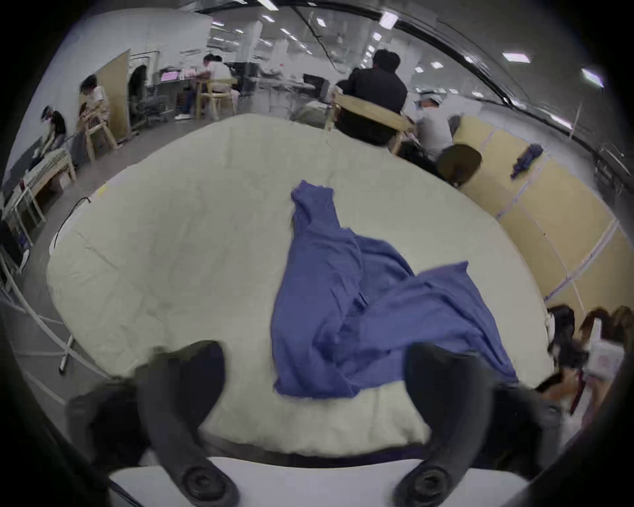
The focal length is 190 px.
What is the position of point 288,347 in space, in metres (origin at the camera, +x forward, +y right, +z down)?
(0.195, -0.032, 0.106)

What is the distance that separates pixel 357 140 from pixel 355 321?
3.177ft

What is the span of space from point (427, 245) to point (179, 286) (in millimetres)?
512

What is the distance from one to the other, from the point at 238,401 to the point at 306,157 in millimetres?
604

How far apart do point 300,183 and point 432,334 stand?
41.7cm

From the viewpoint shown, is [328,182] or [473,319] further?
[328,182]

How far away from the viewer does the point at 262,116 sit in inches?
31.86

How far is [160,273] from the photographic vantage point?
211mm

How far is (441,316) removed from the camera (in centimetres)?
27.4

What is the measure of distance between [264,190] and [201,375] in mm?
376

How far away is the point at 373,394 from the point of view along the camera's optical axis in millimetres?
188

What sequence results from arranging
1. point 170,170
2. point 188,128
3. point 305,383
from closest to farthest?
point 305,383
point 170,170
point 188,128

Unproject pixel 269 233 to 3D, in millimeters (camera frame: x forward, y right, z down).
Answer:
(309, -81, -35)

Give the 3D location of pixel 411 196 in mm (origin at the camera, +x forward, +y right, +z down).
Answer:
(574, 324, -198)

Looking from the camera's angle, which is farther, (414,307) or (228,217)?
(228,217)

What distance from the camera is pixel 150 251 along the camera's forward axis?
0.22 metres

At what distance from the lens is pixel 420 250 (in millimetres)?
393

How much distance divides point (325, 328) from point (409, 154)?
1.90m

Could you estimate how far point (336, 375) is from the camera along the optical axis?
0.18 metres

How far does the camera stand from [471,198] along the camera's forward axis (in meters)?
1.73

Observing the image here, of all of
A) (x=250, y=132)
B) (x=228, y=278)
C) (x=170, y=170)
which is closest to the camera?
(x=228, y=278)

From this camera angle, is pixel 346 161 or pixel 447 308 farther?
pixel 346 161

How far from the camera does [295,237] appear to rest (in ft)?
1.03
